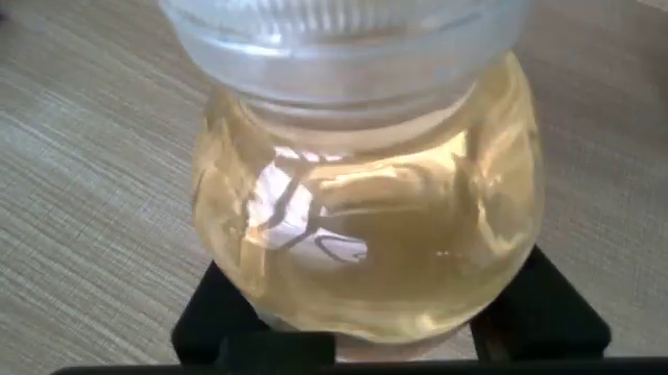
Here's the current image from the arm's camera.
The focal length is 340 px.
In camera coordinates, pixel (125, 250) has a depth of 18 centimeters.
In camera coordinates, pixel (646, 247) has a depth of 21 centimeters.
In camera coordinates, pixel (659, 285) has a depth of 20 centimeters.
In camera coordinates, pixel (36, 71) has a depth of 22 centimeters.
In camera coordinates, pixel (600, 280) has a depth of 20 centimeters.
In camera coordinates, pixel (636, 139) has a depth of 25 centimeters.
